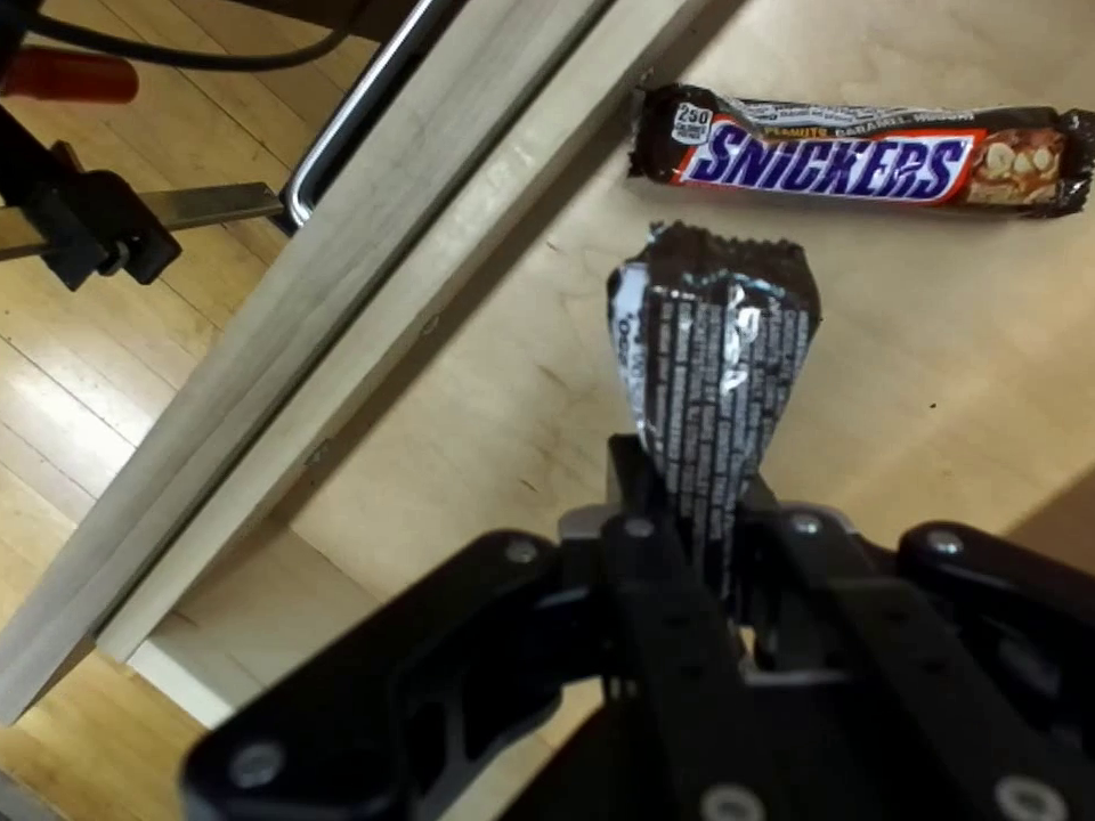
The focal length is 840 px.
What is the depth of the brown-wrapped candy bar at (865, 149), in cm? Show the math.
Actual size ≈ 13.0 cm
Edge pixels: (636, 132), (1094, 166)
Size in pixels = sqrt((1094 - 636)^2 + (166 - 132)^2) = 459 px
Distance from the camera = focal length * actual size / size in pixels = 840 * 13.0 / 459 = 23.8 cm
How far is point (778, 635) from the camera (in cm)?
12.5
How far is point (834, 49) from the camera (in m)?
0.263
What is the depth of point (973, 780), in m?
0.073
